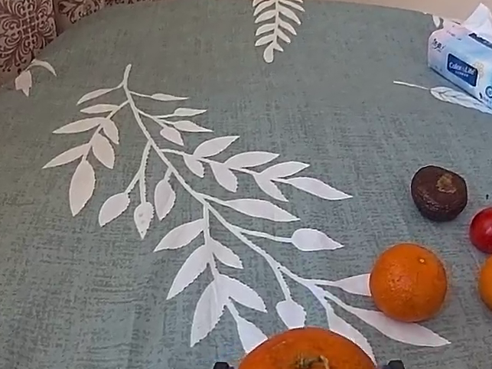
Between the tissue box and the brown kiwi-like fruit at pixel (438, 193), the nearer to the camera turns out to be the brown kiwi-like fruit.
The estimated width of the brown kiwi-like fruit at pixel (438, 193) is 1.5 in.
